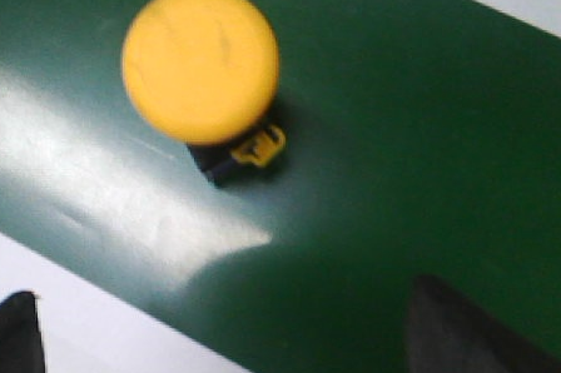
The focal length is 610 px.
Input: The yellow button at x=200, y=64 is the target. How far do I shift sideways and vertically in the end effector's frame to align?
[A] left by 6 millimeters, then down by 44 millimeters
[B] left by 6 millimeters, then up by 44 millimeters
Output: [B]
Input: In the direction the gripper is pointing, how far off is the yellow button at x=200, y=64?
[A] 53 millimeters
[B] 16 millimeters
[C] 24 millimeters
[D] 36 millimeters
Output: [D]
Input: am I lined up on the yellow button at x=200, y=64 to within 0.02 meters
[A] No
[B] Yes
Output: [A]
